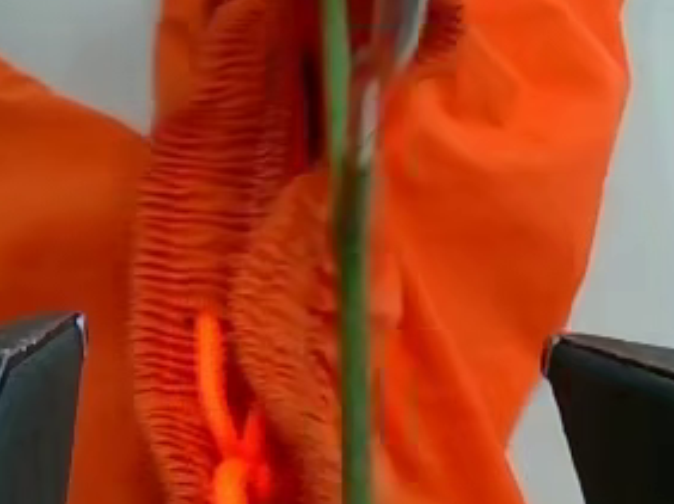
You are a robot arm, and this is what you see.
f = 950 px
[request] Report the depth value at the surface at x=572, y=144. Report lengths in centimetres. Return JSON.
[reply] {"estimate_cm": 28.1}
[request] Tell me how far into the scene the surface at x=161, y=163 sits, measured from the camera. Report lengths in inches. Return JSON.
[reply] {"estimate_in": 6.2}
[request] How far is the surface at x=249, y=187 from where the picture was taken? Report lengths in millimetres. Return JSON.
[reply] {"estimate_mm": 153}
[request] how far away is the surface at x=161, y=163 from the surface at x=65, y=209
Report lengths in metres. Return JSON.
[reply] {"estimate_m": 0.092}
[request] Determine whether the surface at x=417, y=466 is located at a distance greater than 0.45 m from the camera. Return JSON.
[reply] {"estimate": false}
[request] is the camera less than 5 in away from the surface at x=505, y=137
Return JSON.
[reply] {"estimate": false}
